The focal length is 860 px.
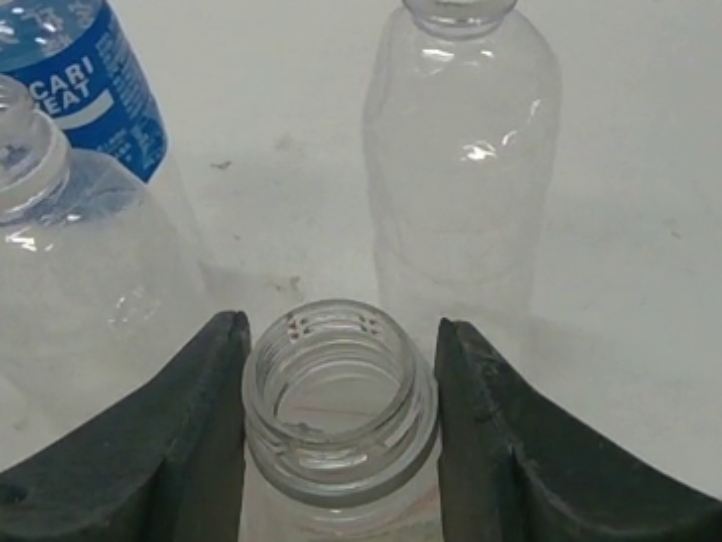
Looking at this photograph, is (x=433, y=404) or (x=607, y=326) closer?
(x=433, y=404)

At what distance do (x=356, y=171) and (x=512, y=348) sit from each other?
143 millimetres

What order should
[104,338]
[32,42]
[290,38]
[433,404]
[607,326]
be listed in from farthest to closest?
[290,38] → [607,326] → [32,42] → [104,338] → [433,404]

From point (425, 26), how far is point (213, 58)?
1.041 feet

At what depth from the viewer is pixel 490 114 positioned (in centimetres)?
24.7

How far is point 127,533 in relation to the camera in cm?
6.8

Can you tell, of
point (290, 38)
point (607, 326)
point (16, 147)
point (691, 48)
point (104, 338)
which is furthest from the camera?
point (290, 38)

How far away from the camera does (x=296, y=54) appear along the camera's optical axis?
1.714 feet

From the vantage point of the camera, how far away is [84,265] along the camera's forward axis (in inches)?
8.82

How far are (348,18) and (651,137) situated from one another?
0.668 feet

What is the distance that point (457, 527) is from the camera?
11.7 cm

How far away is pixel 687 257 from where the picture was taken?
402mm

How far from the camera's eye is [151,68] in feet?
1.737

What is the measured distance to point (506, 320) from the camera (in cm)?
33.7

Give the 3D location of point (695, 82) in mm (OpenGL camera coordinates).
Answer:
(185, 104, -469)

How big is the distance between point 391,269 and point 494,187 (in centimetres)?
6.4

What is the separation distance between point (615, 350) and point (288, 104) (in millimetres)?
234

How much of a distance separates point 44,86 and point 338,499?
19.4 centimetres

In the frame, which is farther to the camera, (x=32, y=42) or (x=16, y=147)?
(x=32, y=42)

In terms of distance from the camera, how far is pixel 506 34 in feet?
0.782

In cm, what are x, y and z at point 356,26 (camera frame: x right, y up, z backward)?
(-0.3, 15.3, -53.2)

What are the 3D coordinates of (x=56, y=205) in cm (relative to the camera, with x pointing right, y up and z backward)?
(-7.6, 1.6, -21.3)
